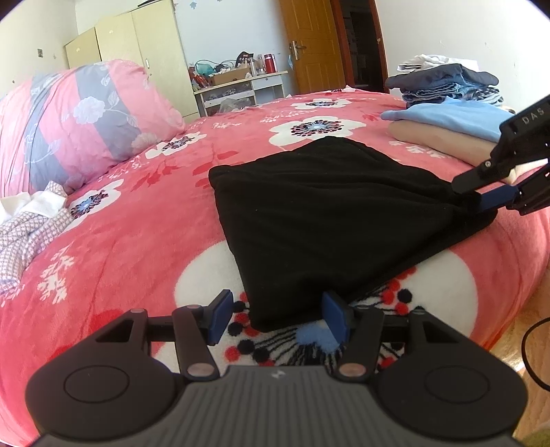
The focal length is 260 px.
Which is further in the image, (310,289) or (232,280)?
(232,280)

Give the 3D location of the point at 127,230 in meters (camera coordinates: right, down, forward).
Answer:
(-0.212, -0.006, 0.321)

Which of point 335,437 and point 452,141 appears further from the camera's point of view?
point 452,141

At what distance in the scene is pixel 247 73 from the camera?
2022 millimetres

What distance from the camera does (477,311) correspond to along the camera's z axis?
0.405ft

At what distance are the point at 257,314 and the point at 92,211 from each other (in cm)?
50.9

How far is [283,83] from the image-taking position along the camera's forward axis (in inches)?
86.48

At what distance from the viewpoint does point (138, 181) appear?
53.2 cm

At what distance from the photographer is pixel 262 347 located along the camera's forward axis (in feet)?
0.475

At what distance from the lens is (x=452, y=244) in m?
0.168

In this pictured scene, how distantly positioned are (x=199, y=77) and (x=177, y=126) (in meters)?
1.496

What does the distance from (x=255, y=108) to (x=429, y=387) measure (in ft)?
3.918

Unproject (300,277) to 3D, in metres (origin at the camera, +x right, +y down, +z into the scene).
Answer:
(0.015, 0.027, 0.159)

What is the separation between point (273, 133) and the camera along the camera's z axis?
59.1 cm

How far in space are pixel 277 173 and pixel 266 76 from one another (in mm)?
2222

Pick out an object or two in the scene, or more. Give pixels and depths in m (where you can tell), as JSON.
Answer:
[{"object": "floor", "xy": [536, 344]}, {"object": "folded black garment", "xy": [327, 213], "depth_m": 0.205}, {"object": "red flowered bed cover", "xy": [138, 241], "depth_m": 0.286}, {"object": "checked garment", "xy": [24, 237]}]

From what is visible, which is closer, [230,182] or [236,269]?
[236,269]

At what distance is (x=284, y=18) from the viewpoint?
1.828 m
